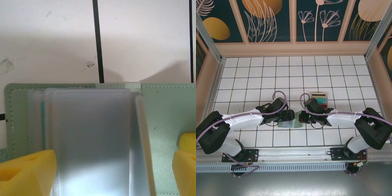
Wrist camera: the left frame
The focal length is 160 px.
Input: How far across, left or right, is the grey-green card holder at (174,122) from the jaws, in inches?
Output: Right: 2.0 inches.
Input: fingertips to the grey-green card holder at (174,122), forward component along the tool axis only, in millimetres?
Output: 44 millimetres.
